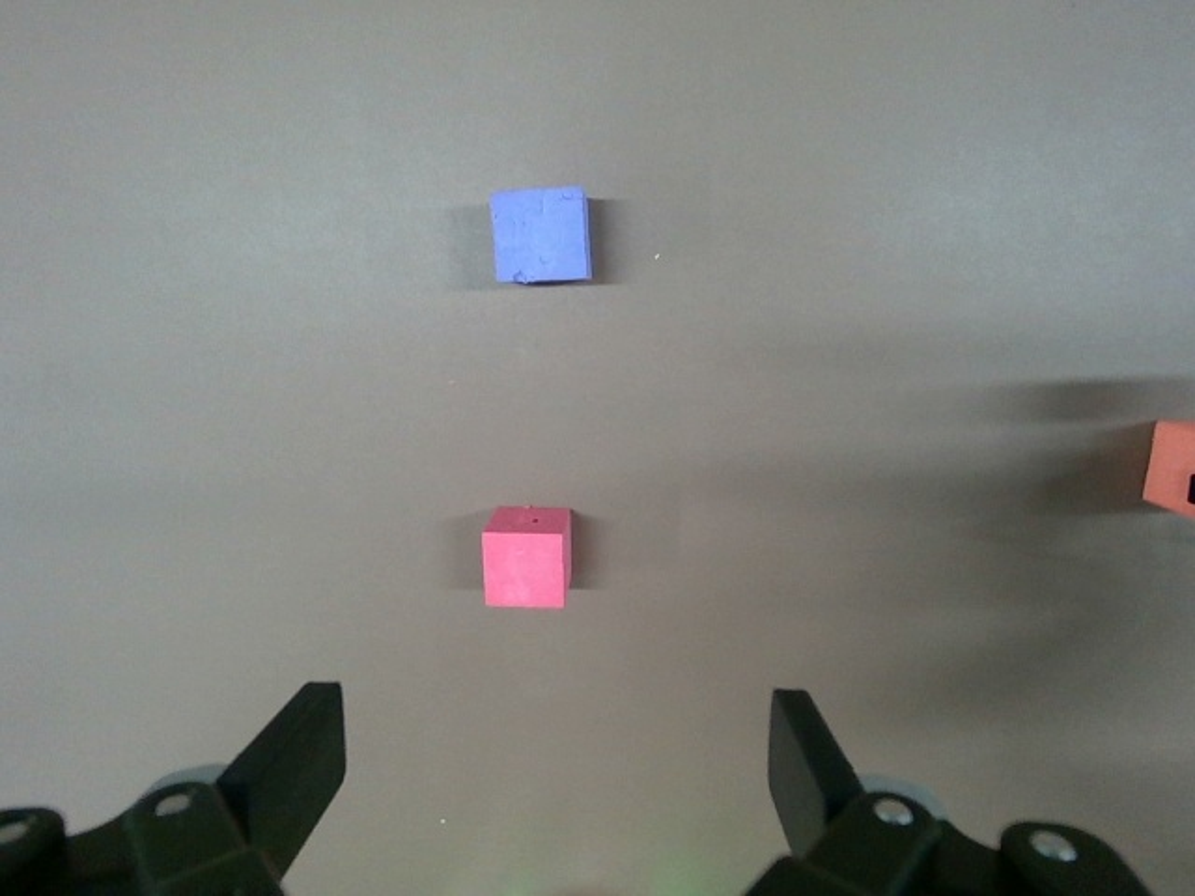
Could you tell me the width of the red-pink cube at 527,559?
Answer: 66 millimeters
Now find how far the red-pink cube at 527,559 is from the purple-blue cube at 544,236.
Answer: 228 millimeters
